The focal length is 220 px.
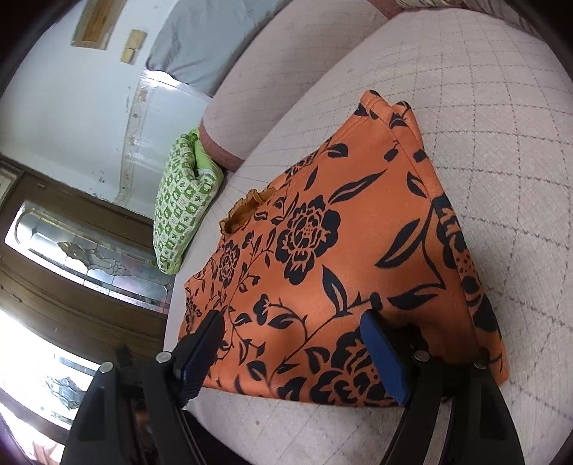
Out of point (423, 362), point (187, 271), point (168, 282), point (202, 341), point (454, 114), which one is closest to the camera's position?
point (423, 362)

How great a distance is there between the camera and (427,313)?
9.3 cm

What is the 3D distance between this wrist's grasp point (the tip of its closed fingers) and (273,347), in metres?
0.053

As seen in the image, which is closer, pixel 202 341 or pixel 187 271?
pixel 202 341

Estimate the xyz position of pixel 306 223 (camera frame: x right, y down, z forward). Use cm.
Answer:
(1.5, -2.2, 18.4)

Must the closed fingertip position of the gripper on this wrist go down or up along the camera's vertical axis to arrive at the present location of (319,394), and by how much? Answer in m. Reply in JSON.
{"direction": "down", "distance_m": 0.057}

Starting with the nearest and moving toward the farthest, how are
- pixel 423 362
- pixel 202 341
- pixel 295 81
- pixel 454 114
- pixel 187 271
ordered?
pixel 423 362 → pixel 202 341 → pixel 454 114 → pixel 295 81 → pixel 187 271

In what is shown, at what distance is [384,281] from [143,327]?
150.9 cm

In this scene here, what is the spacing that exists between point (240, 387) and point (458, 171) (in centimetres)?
25.2

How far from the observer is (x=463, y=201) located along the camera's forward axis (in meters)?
0.104

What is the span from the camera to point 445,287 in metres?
0.090

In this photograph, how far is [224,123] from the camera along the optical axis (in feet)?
1.727

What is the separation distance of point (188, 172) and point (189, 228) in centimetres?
19.8

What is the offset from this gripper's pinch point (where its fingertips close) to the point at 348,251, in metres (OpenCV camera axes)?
(0.037, -0.035, 0.010)

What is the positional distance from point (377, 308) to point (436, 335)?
0.038 metres

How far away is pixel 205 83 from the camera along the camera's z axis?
1.722 feet

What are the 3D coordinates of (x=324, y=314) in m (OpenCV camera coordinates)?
(0.023, 0.042, 0.138)

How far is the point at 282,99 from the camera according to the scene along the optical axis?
44.0 centimetres

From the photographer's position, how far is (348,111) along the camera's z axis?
0.248 m

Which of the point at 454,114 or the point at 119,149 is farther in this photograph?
the point at 119,149

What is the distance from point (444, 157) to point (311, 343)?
6.47 inches

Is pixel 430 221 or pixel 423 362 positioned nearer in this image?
pixel 423 362

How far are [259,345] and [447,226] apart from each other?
163 mm

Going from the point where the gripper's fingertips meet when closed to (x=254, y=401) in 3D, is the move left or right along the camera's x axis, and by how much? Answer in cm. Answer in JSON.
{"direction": "left", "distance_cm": 3.8}

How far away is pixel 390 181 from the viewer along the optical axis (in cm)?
13.0

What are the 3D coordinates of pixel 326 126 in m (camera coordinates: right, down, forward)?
(0.055, -0.181, 0.285)

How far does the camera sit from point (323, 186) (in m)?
0.183
